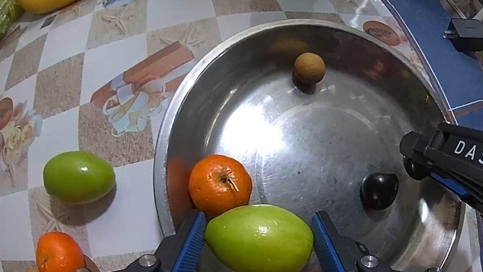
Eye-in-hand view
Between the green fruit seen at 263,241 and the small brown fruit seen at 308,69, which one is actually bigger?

The green fruit.

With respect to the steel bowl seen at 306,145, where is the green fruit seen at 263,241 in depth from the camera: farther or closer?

Closer.

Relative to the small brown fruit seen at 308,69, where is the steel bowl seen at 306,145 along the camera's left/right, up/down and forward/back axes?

Left 0.1 in; down 2.2 in; forward 0.1 in.

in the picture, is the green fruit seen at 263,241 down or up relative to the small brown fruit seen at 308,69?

Down.

